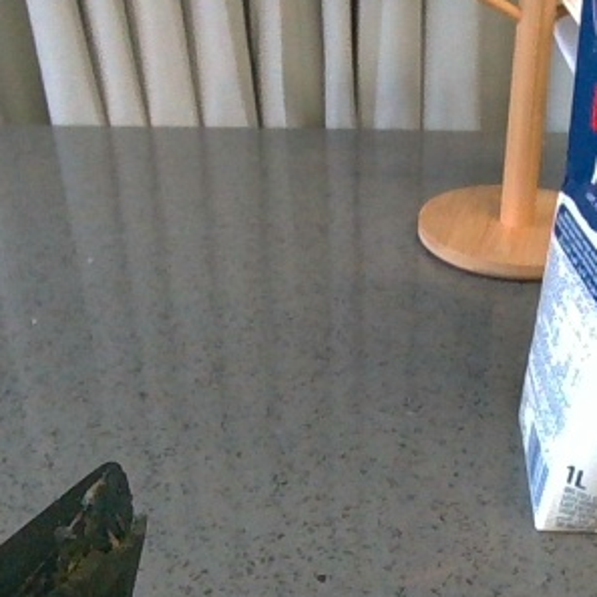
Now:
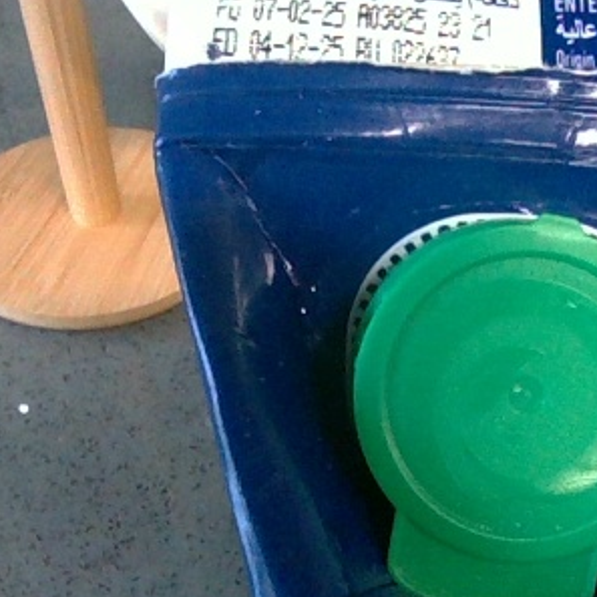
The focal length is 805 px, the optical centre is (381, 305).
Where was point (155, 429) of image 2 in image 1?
out of view
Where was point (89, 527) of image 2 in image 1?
hidden
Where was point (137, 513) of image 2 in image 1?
out of view
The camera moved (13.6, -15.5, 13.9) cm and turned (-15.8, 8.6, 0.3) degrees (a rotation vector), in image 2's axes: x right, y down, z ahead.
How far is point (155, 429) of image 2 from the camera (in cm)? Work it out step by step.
Match in image 1: out of view, so can't triangulate
Depth by eye ≈ 29.3 cm
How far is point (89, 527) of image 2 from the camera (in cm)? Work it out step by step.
Match in image 1: hidden, so can't triangulate
Depth by eye ≈ 26.3 cm
